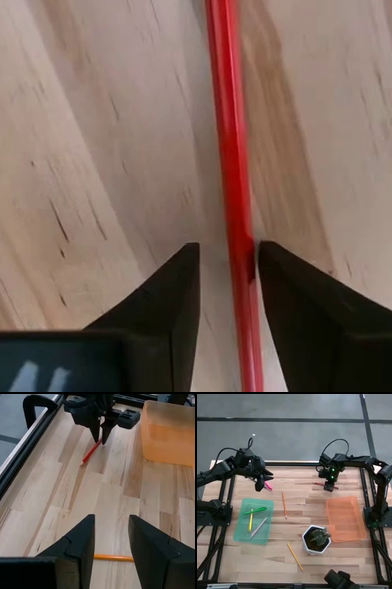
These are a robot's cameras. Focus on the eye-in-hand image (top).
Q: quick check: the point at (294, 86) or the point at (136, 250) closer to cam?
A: The point at (294, 86).
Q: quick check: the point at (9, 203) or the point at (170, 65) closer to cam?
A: The point at (170, 65).
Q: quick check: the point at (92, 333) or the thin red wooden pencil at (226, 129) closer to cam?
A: The point at (92, 333).
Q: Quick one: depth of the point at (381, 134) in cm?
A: About 9.4 cm.
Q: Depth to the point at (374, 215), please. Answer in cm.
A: About 10.1 cm.
